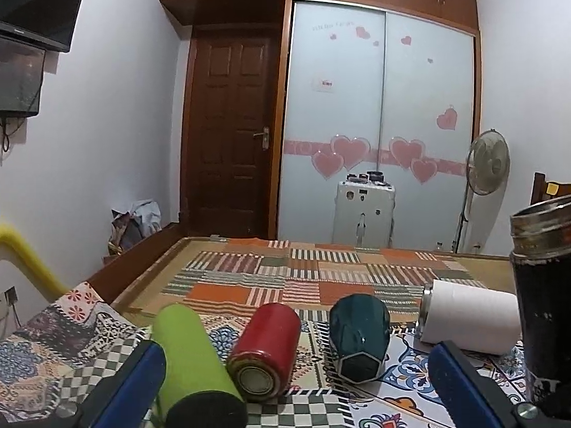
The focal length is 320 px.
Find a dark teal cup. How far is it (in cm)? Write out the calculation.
Position in the image: (358, 319)
Edge pixels: (330, 338), (389, 338)
Span in pixels = 389 - 330 = 59 px
True span ~ 6.3 cm
Distance = focal length * true span / span in pixels = 320 * 6.3 / 59 = 34.2 cm
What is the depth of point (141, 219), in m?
1.773
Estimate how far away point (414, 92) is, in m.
2.007
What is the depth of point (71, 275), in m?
1.339
